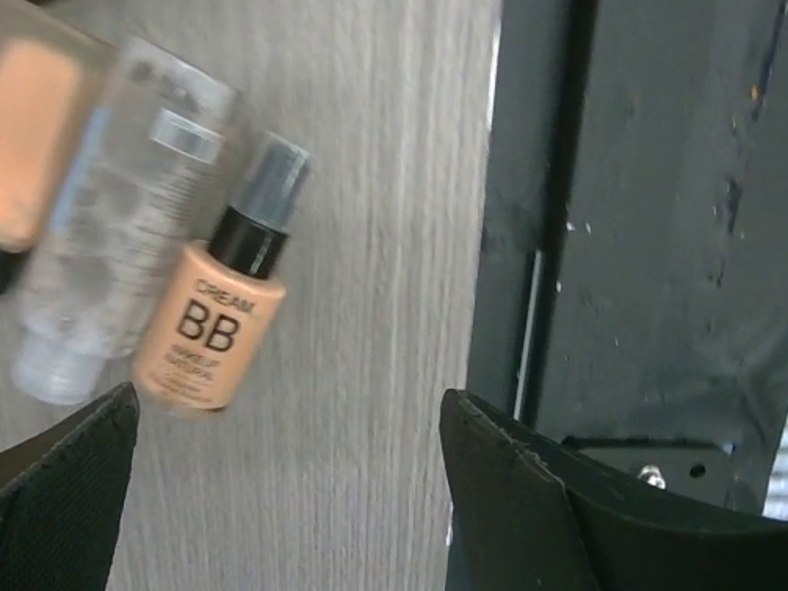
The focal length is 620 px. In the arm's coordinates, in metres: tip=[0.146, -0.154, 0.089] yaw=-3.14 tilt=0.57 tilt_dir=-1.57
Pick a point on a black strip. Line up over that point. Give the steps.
Black strip: pixel (636, 256)
Going straight down, the gripper lands at: (296, 306)
Gap right in the image ≈ 0.124 m
Gap up in the image ≈ 0.020 m
Image right, in the arm's axes = (cos(yaw), sin(yaw)) = (cos(-3.14), sin(-3.14)) = (-1.000, -0.002)
Image up, in the arm's axes = (-sin(yaw), cos(yaw)) = (0.002, -1.000)
Move = gap right * image right + gap up * image up = 0.124 * (-1.000, -0.002) + 0.020 * (0.002, -1.000) = (-0.124, -0.020) m
New position = tip + move = (0.146, -0.154) + (-0.124, -0.020) = (0.022, -0.174) m
Distance to move = sqrt((-0.124)^2 + (-0.020)^2) = 0.126 m
Lined up before the move (within 0.02 m)? 0.126 >= 0.02, so no
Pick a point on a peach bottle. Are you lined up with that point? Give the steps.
Peach bottle: pixel (7, 163)
Going straight down, the gripper lands at: (296, 306)
Gap right in the image ≈ -0.085 m
Gap up in the image ≈ 0.053 m
Image right, in the arm's axes = (cos(yaw), sin(yaw)) = (cos(-3.14), sin(-3.14)) = (-1.000, -0.002)
Image up, in the arm's axes = (-sin(yaw), cos(yaw)) = (0.002, -1.000)
Move = gap right * image right + gap up * image up = -0.085 * (-1.000, -0.002) + 0.053 * (0.002, -1.000) = (0.085, -0.053) m
New position = tip + move = (0.146, -0.154) + (0.085, -0.053) = (0.231, -0.207) m
Distance to move = sqrt(0.085^2 + (-0.053)^2) = 0.100 m
Lined up (within 0.02 m)? 0.100 >= 0.02, so no
